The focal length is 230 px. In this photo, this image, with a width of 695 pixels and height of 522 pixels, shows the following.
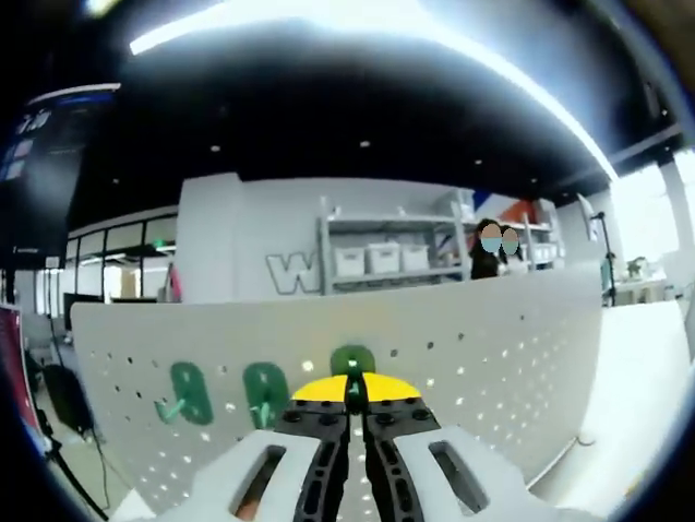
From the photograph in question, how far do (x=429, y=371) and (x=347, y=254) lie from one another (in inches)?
76.10

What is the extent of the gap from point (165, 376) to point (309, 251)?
251.3 cm

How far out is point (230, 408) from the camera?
105 mm

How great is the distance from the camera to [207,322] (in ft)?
0.363

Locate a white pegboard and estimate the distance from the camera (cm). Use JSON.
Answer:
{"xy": [489, 359], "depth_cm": 14.3}

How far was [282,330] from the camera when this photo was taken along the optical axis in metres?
0.119

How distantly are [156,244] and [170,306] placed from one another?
3.684 m

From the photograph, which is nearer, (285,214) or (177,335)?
(177,335)

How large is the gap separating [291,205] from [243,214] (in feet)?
1.929

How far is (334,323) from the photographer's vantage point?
0.412 ft

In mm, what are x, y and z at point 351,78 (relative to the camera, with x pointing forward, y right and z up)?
(1503, 30, 1537)

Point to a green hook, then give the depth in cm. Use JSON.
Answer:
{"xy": [352, 365], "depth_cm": 11.4}

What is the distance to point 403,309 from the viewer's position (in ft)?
0.442

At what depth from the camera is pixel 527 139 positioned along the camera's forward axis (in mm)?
2012

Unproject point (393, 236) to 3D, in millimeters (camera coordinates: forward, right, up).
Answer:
(2676, 536, 289)

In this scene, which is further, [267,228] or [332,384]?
[267,228]

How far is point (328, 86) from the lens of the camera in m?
1.573

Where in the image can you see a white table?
[642, 381]

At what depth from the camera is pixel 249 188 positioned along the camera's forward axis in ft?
8.477
